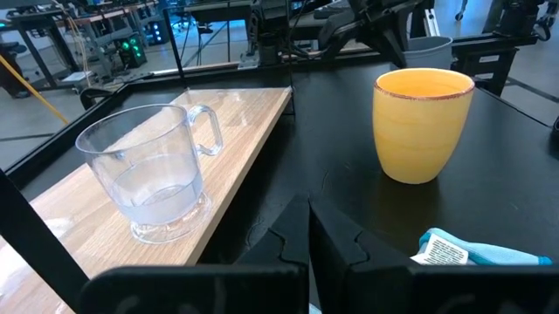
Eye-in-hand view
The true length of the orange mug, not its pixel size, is 0.125m.
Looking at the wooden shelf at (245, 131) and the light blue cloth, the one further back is the wooden shelf.
